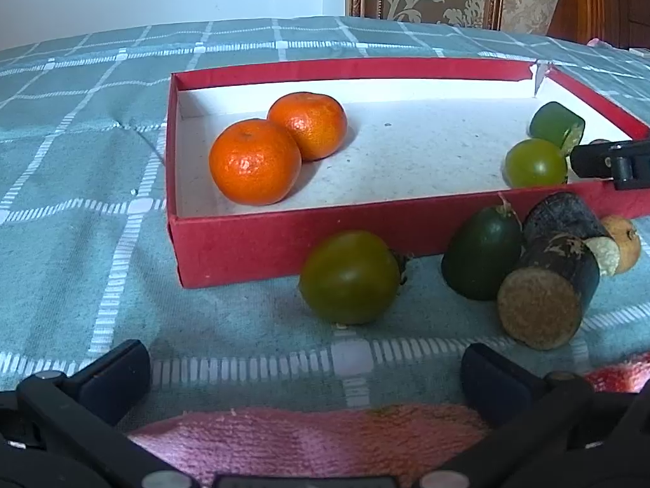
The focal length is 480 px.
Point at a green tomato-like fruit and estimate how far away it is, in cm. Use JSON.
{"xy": [349, 277], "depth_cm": 15.7}
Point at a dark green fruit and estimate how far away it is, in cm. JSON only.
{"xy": [485, 250], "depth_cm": 17.2}
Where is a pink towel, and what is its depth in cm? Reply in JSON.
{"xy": [319, 441], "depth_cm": 11.6}
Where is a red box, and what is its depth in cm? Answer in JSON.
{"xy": [256, 250], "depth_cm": 18.0}
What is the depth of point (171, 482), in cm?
6.1
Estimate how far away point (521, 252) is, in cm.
17.3
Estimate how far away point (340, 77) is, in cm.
34.0
